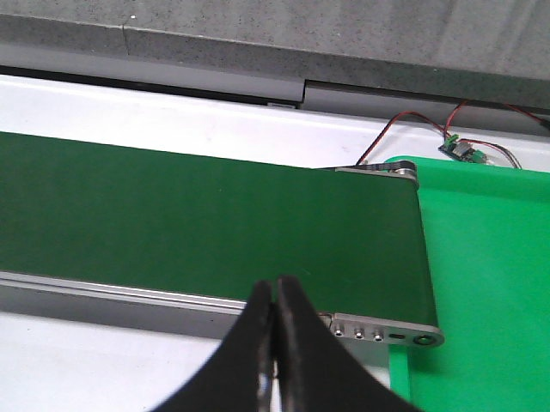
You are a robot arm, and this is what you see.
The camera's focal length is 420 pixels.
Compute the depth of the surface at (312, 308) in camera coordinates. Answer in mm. About 92 mm.
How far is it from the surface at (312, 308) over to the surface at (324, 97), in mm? About 500 mm.
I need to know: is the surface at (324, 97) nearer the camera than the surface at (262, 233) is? Nope.
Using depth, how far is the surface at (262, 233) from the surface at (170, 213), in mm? About 80 mm.
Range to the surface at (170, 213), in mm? About 357 mm.
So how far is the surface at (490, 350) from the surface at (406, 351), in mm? About 84 mm.
